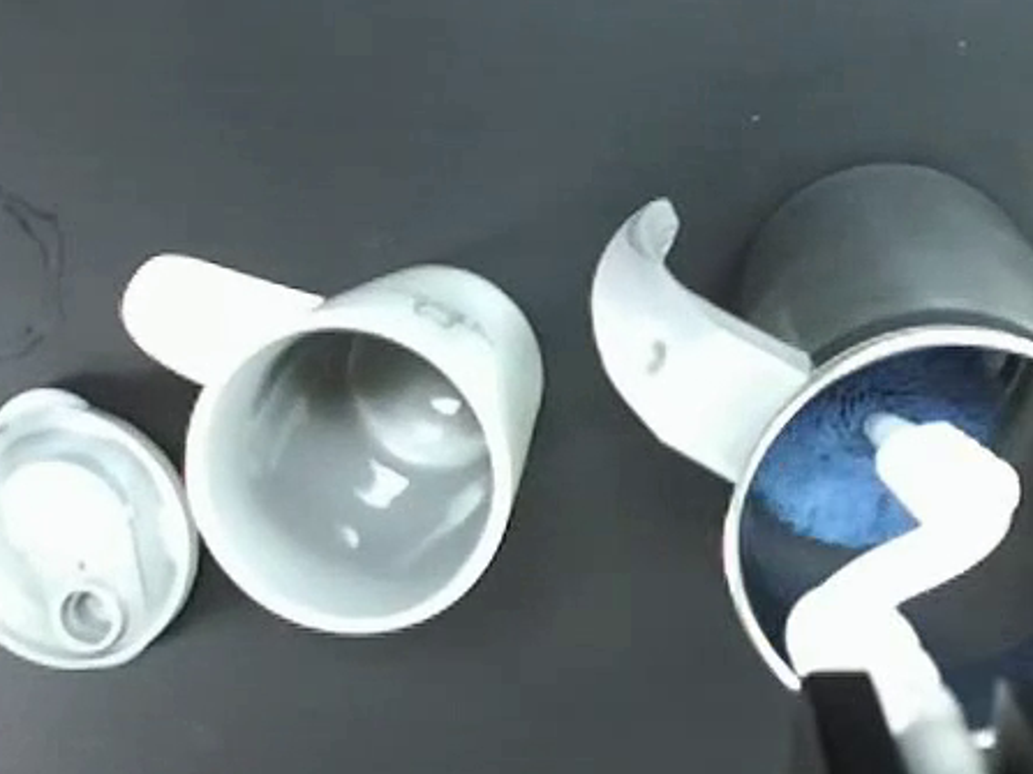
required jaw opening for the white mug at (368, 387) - 3.4 in
